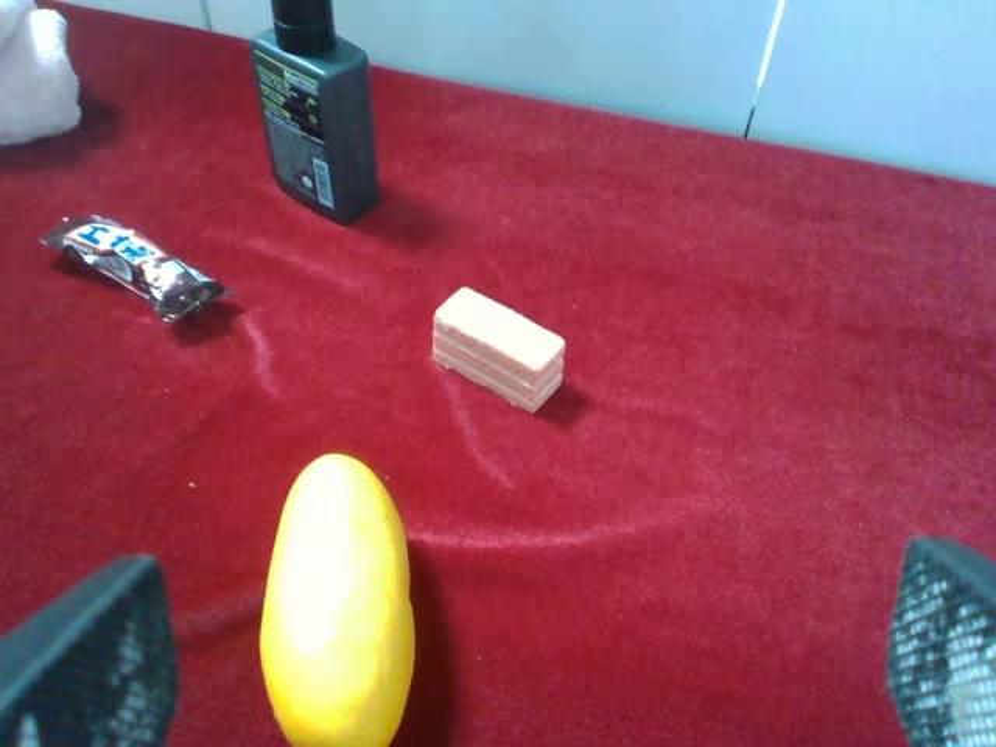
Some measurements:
Q: How should the jaws travel relative to themselves to get to the yellow fruit (inches)? Positive means right and down and forward.
A: -2.4, +5.5, +7.0
